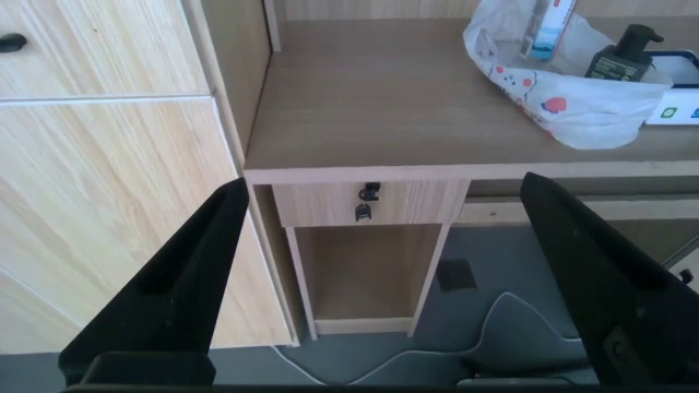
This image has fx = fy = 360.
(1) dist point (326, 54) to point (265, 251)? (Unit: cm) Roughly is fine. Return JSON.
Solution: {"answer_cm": 38}
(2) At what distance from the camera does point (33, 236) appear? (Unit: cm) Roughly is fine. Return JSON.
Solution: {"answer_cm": 54}
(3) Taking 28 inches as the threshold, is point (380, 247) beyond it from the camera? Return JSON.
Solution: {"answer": true}
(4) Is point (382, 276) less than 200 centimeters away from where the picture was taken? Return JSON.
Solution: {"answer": true}
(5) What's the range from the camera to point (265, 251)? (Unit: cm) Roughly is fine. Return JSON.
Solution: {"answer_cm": 63}
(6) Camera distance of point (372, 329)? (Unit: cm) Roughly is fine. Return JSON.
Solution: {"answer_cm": 100}
